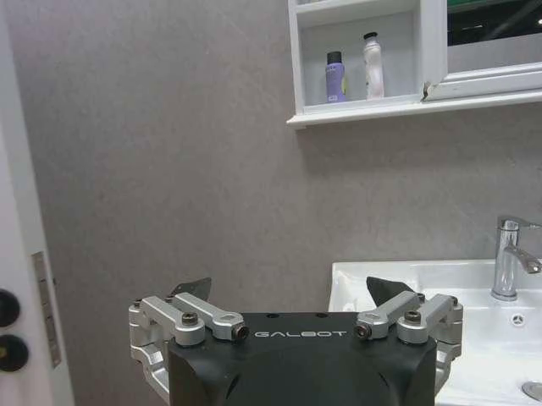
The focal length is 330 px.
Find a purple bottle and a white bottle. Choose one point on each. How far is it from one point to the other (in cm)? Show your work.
Purple bottle: pixel (335, 82), depth ≈ 76.8 cm
White bottle: pixel (371, 51), depth ≈ 73.4 cm
Offset across the image ≈ 9.3 cm
Depth offset = 76.8 - 73.4 = 3.4 cm
Distance = √(offset across the image² + depth offset²) = √(9.3² + 3.4²) = 9.9 cm
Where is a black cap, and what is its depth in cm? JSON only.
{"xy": [334, 57], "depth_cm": 76.7}
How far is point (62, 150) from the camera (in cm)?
101.5
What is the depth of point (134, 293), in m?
1.034
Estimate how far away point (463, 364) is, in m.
0.694
